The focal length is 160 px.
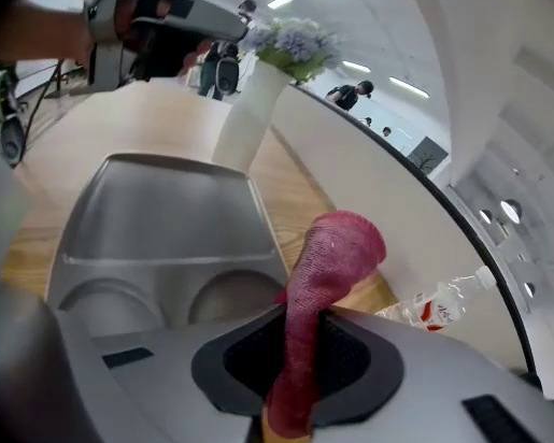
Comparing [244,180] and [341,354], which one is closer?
[341,354]

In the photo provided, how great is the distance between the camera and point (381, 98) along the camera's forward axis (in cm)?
363.9

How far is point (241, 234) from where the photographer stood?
0.545 feet

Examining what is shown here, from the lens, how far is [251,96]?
257mm

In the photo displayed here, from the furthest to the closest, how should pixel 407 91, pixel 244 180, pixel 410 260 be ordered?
pixel 407 91 > pixel 410 260 > pixel 244 180

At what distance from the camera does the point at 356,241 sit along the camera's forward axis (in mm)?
90

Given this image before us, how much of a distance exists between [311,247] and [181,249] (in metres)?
0.106

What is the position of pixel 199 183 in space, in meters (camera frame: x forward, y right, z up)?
(0.190, -0.094, 0.046)

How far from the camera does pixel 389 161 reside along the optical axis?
0.357m

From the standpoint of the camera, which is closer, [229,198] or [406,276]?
[229,198]

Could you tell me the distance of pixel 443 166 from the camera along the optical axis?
8.457ft

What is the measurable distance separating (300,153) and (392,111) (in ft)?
16.918

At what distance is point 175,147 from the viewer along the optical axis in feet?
1.117

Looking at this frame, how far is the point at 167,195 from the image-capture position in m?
0.158

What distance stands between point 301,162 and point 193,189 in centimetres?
52.0

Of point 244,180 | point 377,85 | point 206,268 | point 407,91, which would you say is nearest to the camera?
point 206,268

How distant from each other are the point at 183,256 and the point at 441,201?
47.0 cm

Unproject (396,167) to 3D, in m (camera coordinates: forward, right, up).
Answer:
(0.343, 0.306, 0.147)

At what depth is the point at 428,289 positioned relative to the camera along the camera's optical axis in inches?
6.75

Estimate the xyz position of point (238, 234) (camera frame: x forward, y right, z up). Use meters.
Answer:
(0.165, -0.039, -0.013)

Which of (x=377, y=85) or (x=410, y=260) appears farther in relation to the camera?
(x=377, y=85)

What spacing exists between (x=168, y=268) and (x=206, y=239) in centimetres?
4.2

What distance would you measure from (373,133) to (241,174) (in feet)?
1.385
